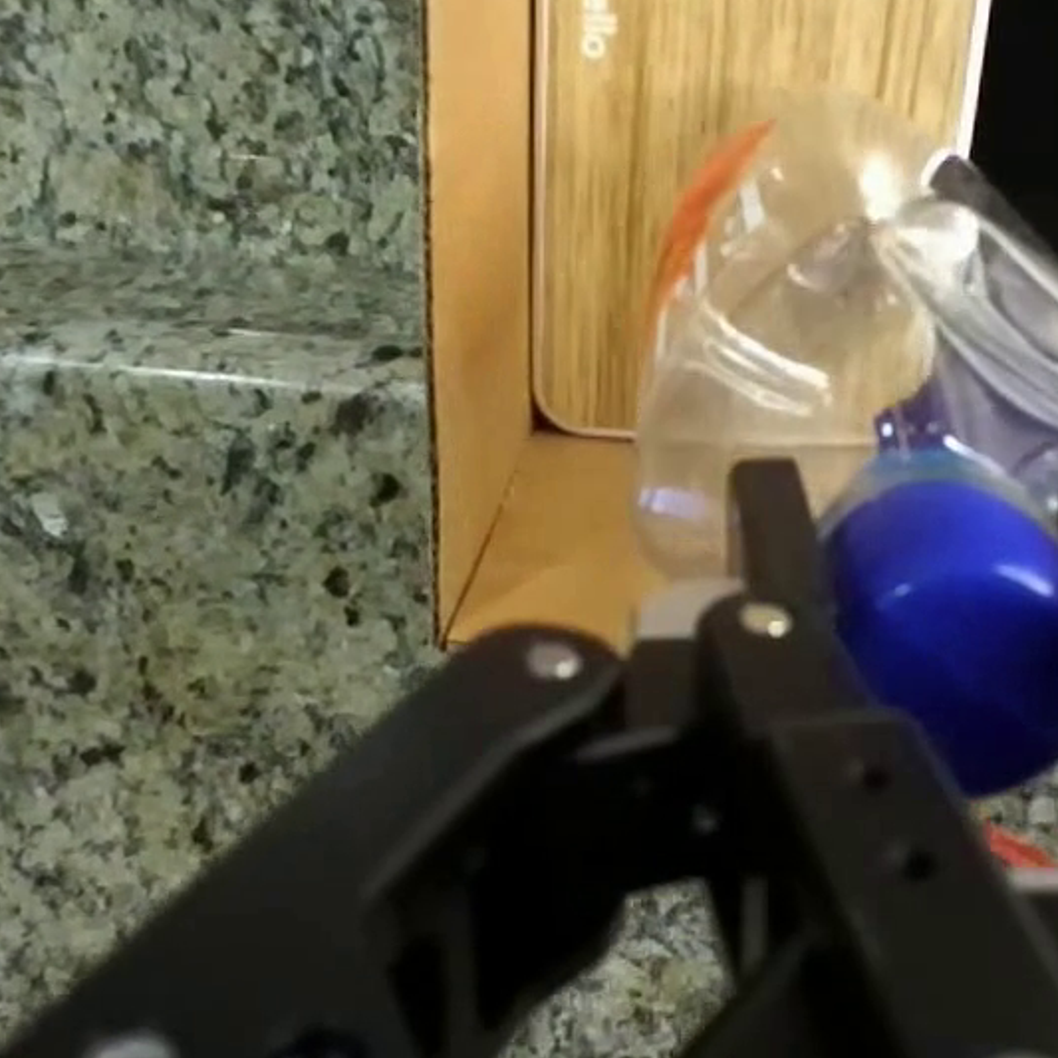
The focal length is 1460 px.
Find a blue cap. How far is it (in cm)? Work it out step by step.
Pixel: (967, 618)
Edges: (886, 480), (1049, 764)
Apparent size = √((1049 - 886)² + (764 - 480)²) = 327 px
Real size ≈ 3.5 cm
Depth = focal length · real size / apparent size = 1460 · 3.5 / 327 = 15.6 cm
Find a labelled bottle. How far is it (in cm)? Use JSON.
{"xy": [888, 350], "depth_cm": 19.2}
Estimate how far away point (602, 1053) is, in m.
0.49
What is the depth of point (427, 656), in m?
0.43
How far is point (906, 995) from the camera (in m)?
0.08
